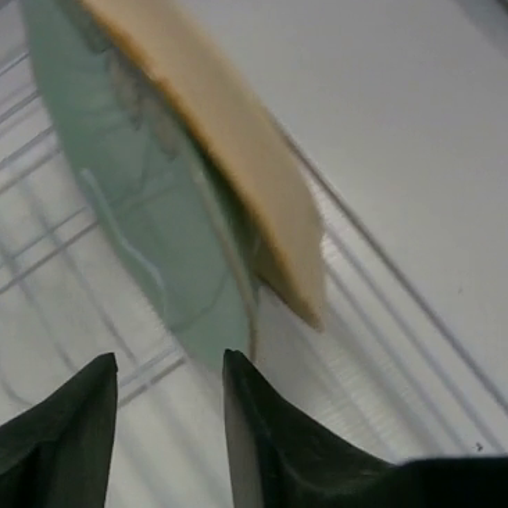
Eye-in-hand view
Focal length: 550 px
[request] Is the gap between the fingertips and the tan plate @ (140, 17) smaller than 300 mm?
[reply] yes
